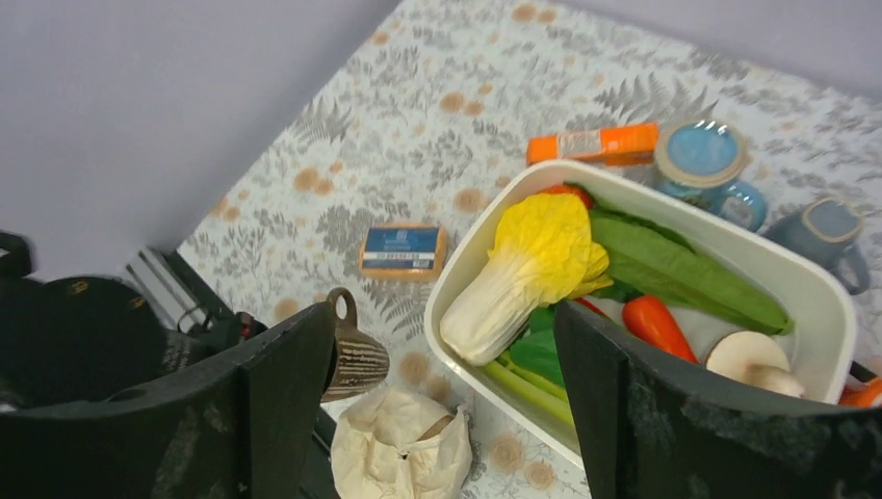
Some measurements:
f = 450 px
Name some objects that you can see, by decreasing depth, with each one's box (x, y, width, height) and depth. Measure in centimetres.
orange box: [526, 122, 132, 44], 55.8 cm
yellow napa cabbage: [440, 193, 173, 173], 47.1 cm
green leafy vegetable: [591, 210, 203, 125], 47.0 cm
carrot: [622, 295, 76, 69], 46.7 cm
blue mug: [654, 120, 113, 112], 44.1 cm
green leafy vegetable: [509, 309, 56, 79], 43.5 cm
white mushroom: [705, 331, 100, 67], 42.5 cm
white paper bag: [331, 388, 141, 111], 42.1 cm
blue mug: [763, 196, 108, 99], 41.0 cm
white plastic bin: [424, 160, 432, 308], 40.6 cm

